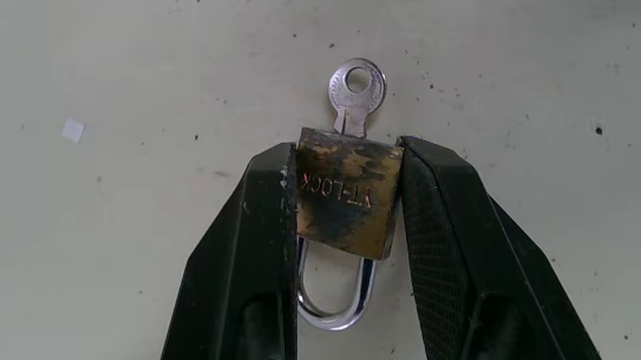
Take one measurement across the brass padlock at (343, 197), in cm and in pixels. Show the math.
Actual span ~ 2.3 cm
Edge pixels: (334, 247), (354, 137)
Apparent span = sqrt((354 - 334)**2 + (247 - 137)**2) = 112 px
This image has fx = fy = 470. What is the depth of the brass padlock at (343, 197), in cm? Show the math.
Depth = focal length * actual span / apparent span = 470 * 2.3 / 112 = 9.7 cm
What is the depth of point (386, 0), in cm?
10.9
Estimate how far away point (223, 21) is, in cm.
11.5
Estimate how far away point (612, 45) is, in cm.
10.0
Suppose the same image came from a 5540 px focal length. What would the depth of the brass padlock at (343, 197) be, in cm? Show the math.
Depth = focal length * actual span / apparent span = 5540 * 2.3 / 112 = 113.8 cm
